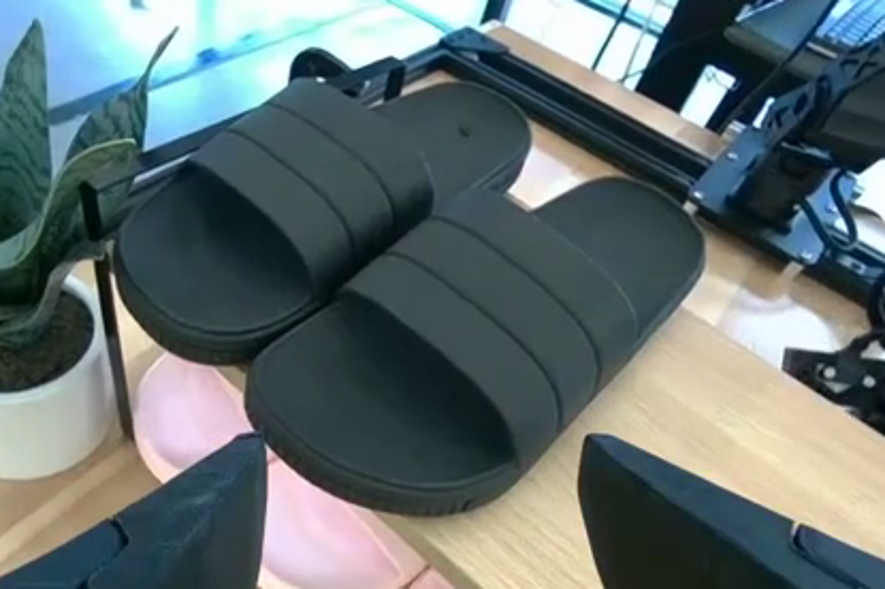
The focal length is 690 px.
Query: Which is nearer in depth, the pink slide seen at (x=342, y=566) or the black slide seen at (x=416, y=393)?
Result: The black slide
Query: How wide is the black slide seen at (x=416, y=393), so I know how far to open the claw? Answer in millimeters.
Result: 91 millimeters
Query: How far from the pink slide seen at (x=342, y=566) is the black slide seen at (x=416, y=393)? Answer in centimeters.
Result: 16.1 centimeters
